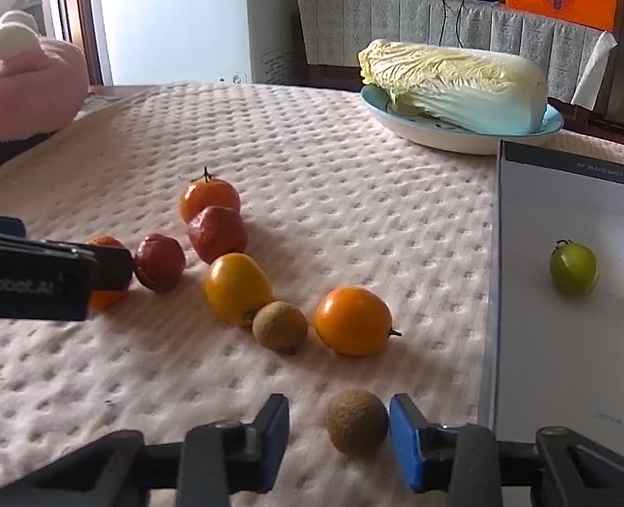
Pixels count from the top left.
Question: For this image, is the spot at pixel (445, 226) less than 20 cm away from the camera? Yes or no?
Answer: No

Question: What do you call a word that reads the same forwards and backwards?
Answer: A palindrome.

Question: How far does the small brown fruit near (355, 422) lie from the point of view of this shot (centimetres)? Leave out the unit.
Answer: 16.1

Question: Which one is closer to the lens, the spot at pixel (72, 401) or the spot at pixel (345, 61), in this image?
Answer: spot at pixel (72, 401)

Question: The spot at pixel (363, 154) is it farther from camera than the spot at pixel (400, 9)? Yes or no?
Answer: No

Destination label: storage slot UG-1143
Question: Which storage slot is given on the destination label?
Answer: The storage slot given is UG-1143.

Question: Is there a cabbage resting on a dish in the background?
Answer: Yes, there is.

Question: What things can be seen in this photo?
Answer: Small round fruits, a cabbage, a dish, a gray panel, a textured cloth, a pink plush-looking object and black gripper parts.

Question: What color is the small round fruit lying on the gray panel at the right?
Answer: The small round fruit on the gray panel is green.

